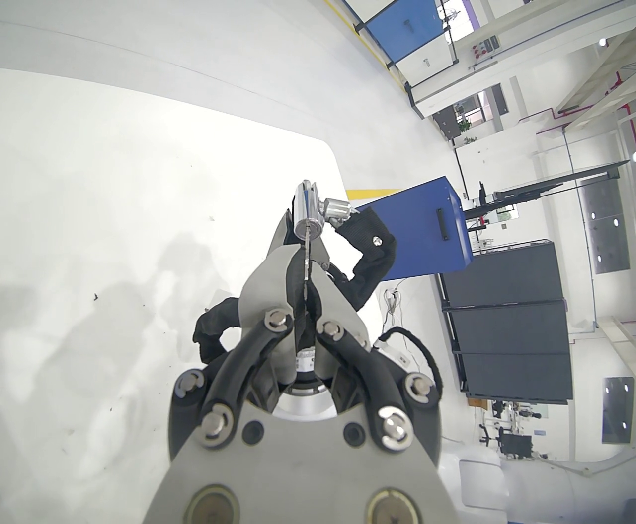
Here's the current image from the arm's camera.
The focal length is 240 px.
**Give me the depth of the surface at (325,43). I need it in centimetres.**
Estimated at 233.5 centimetres.

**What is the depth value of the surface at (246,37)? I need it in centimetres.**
I'd say 144.1 centimetres.

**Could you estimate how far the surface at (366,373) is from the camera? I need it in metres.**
About 0.074 metres.

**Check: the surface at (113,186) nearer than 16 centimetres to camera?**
No

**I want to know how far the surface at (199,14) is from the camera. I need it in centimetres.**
It's roughly 118.7 centimetres from the lens.

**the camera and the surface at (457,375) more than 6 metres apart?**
No

